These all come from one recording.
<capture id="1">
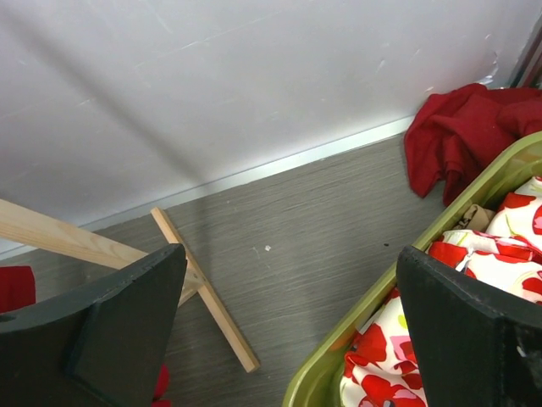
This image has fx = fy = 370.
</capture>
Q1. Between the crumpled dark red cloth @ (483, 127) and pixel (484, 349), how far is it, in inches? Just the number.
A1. 16.3

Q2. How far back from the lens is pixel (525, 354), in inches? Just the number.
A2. 2.5

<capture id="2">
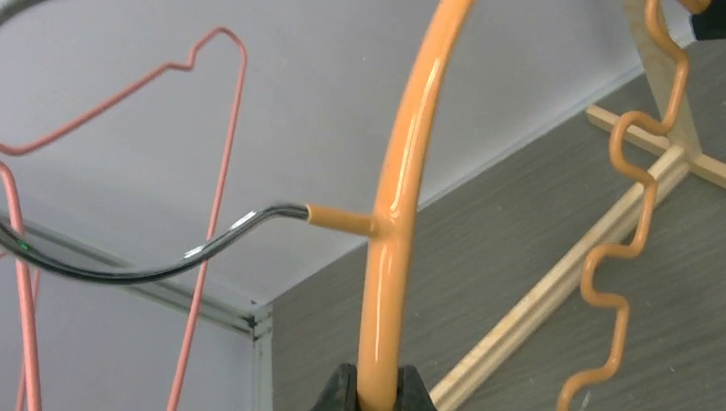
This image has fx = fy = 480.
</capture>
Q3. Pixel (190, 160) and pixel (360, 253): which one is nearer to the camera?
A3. pixel (190, 160)

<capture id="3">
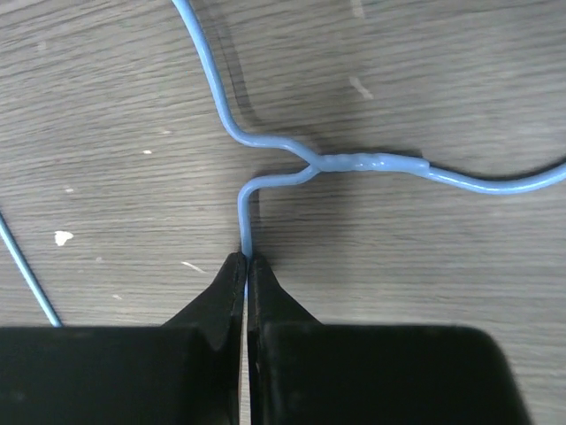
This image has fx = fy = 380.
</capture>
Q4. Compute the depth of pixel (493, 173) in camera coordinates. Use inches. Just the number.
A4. 4.6

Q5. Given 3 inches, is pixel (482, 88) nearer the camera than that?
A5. No.

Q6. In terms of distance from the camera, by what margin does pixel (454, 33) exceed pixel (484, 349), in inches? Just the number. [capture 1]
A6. 12.7

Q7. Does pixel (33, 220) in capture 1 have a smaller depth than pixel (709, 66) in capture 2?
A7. Yes.

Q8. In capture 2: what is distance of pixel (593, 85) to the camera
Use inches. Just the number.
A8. 20.9

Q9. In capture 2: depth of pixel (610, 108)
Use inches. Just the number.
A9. 20.0

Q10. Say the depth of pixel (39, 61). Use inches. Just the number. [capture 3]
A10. 5.1

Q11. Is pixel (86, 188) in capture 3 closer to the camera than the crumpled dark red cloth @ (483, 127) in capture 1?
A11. Yes.

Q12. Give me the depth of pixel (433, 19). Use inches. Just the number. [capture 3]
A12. 4.0

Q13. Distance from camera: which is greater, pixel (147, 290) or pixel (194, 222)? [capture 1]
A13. pixel (194, 222)

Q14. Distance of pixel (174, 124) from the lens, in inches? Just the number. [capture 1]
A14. 17.5

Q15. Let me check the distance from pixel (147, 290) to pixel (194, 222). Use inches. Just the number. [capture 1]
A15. 17.6

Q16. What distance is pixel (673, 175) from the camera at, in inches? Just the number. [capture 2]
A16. 16.9

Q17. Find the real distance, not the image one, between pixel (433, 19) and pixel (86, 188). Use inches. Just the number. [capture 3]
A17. 5.3

